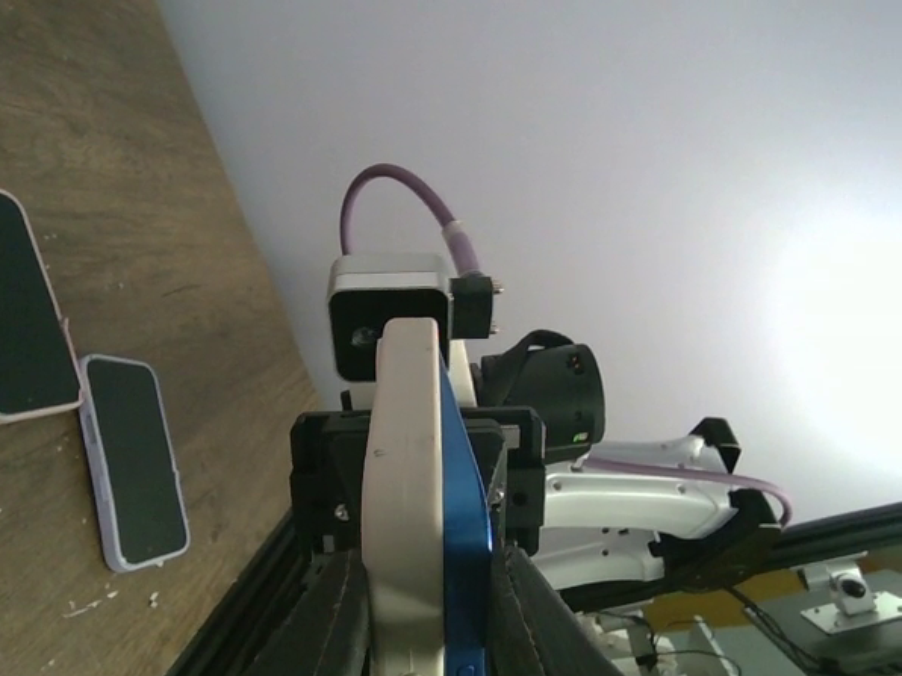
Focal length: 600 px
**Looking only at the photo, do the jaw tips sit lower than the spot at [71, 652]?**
No.

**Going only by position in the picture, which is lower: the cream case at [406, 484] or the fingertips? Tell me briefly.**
In the picture, the fingertips appear lower than the cream case at [406, 484].

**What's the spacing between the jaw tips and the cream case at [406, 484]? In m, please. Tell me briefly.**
Measured from the fingertips, the cream case at [406, 484] is 0.017 meters away.

